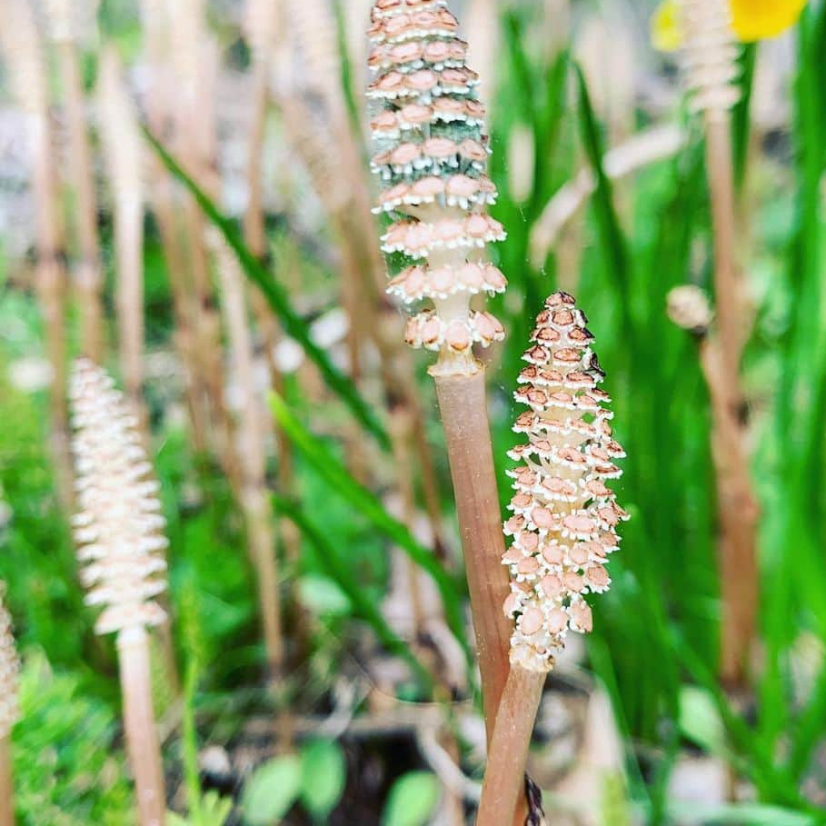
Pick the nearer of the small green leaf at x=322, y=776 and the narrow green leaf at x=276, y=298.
The narrow green leaf

